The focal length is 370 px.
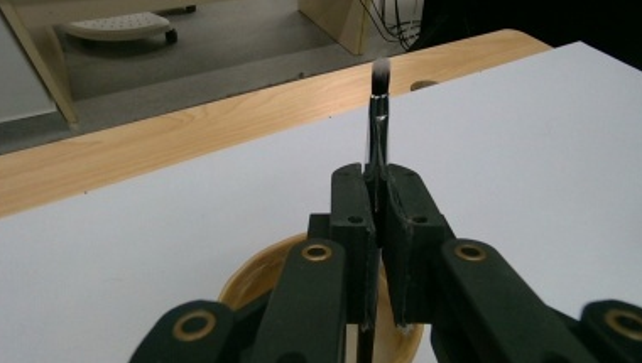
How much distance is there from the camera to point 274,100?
1.268 ft

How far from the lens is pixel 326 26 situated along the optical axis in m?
1.788

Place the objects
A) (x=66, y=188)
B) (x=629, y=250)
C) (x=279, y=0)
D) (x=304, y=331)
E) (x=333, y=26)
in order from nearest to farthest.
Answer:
(x=304, y=331) → (x=629, y=250) → (x=66, y=188) → (x=333, y=26) → (x=279, y=0)

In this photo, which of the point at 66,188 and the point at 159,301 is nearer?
the point at 159,301

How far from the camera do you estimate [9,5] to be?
98.6 cm

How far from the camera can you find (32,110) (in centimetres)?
115.4

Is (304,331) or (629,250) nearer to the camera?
(304,331)

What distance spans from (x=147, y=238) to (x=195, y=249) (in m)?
0.032

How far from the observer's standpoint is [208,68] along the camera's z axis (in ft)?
5.018

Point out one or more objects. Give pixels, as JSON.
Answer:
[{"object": "thin make-up brush", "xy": [379, 105]}]

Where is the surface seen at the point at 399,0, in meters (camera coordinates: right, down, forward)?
(0.376, -0.865, 1.717)

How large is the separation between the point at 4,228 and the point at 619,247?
413 mm

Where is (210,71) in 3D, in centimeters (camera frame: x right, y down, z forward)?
(-45.2, -45.1, 151.0)

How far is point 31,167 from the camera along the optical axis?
0.994 ft

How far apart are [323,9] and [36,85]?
1.211m

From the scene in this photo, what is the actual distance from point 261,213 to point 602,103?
377mm

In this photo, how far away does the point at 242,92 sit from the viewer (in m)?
1.421

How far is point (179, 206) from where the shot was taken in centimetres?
25.9
